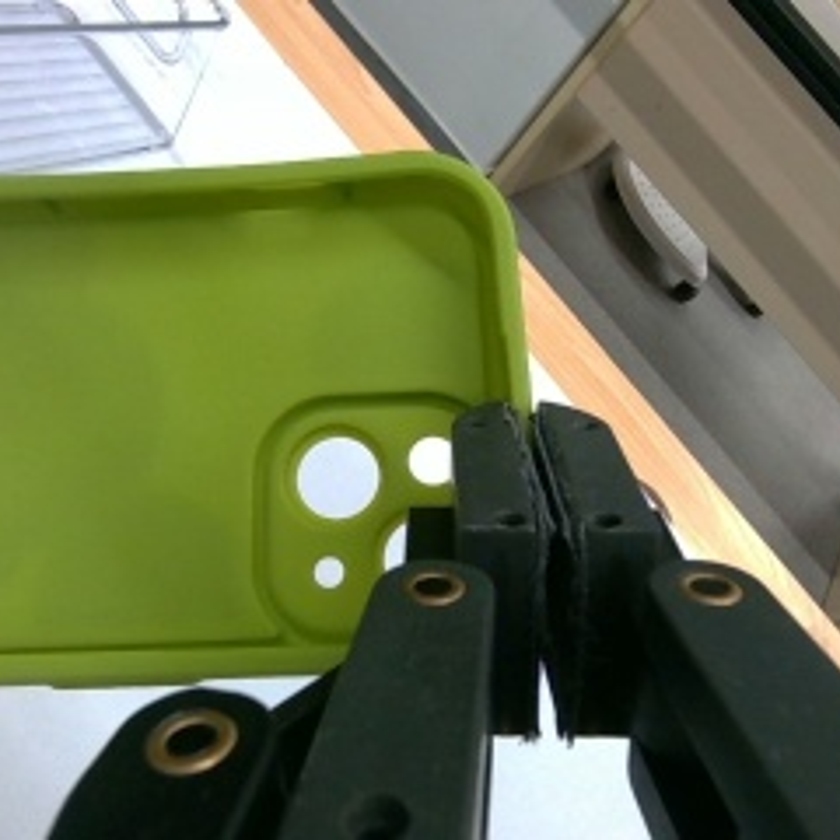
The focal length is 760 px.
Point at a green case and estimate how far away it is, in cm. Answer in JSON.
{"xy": [43, 362], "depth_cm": 10.1}
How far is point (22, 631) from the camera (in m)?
0.094
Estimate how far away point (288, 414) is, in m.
0.100
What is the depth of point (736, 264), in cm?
142.3
